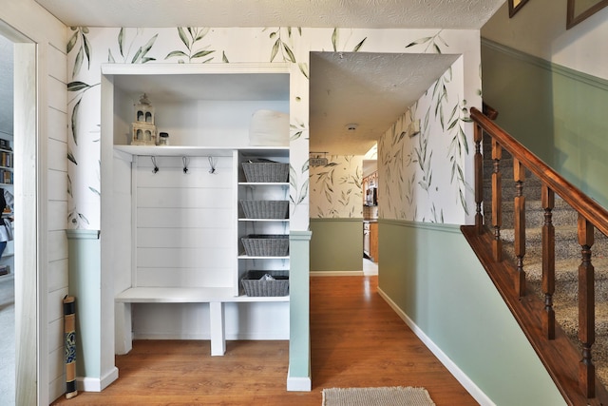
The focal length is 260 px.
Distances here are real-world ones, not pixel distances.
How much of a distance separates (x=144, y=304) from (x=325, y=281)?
2.58 meters

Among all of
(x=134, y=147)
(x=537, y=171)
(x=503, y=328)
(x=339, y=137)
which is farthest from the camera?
(x=339, y=137)

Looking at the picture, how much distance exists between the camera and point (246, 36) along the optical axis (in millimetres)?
1615

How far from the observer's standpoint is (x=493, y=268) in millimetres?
1418

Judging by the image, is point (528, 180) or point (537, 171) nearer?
point (537, 171)

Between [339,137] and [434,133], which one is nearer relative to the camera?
[434,133]

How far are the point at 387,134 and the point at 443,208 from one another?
158cm

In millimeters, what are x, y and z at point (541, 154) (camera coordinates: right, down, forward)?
(1950, -397, 2141)

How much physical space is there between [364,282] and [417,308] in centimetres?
168

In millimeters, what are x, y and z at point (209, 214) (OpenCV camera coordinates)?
(-774, 93, 2139)

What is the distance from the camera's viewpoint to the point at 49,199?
1.50 meters

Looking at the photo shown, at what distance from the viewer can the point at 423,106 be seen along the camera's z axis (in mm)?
2186

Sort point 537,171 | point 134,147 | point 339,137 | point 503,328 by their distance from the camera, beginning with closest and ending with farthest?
point 537,171 < point 503,328 < point 134,147 < point 339,137

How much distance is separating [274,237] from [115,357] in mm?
1422

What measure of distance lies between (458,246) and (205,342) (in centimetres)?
204

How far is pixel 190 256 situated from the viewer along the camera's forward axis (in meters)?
2.12

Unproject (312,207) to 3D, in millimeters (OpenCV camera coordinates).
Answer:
(138, 81, 4480)

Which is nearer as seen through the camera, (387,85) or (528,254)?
(528,254)

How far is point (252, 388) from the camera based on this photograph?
1.61 meters

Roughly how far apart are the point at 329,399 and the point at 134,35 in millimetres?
2482

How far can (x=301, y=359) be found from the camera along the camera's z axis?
1.62 meters

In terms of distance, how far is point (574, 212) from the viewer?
1.81 metres

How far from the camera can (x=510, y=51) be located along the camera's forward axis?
2477mm
